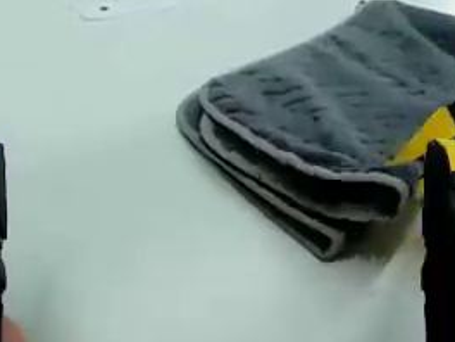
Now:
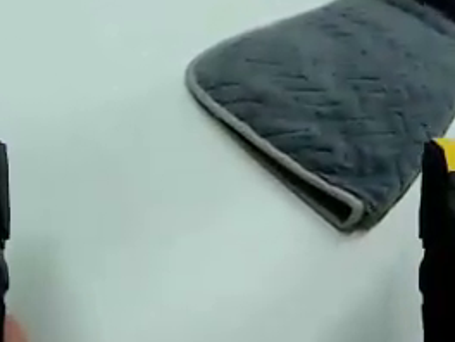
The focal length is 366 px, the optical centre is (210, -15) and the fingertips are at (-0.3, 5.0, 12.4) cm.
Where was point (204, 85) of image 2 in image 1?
[195, 120]
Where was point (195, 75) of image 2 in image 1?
[185, 114]
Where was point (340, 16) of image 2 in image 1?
[331, 46]
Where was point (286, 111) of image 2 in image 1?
[277, 140]
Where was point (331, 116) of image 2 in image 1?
[325, 138]
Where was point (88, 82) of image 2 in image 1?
[84, 115]
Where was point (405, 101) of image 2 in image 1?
[395, 124]
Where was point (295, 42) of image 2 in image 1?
[288, 71]
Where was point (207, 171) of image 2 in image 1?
[199, 201]
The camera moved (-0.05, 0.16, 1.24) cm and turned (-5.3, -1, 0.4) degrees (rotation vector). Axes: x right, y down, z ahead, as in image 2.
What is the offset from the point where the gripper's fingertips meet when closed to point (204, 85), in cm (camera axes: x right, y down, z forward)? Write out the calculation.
Same point in image 1: (195, 120)
Lens distortion: small
With the camera's turn undone = (195, 120) rotated by (5.3, 1, -0.4) degrees = (203, 83)
Parallax in y = 83 - 85 = -2 px, too small to triangulate
Depth by eye ≈ 23.5 cm
Right of the camera ≈ -0.4 cm
Down from the camera ≈ 6.6 cm
From the fingertips = (right, down, depth) - fingertips = (-0.4, 6.6, 23.5) - (-0.3, 5.0, 12.4) = (-0.1, 1.6, 11.1) cm
If I closed now, would that point be between the fingertips? no
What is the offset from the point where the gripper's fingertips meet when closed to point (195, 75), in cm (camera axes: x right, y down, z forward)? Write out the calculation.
Same point in image 1: (185, 114)
Lens distortion: small
With the camera's turn undone = (185, 114) rotated by (5.3, 1, -0.4) degrees = (193, 77)
Parallax in x = 193 - 195 = -2 px, too small to triangulate
Depth by eye ≈ 24.6 cm
Right of the camera = (x - centre x) * depth / focal length = (195 - 210) * 24.6 / 366 = -1.0 cm
Down from the camera = (y - centre y) * depth / focal length = (75 - (-15)) * 24.6 / 366 = 6.0 cm
From the fingertips = (right, down, depth) - fingertips = (-1.0, 6.0, 24.6) - (-0.3, 5.0, 12.4) = (-0.7, 1.0, 12.2) cm
If I closed now, would that point be between the fingertips? no
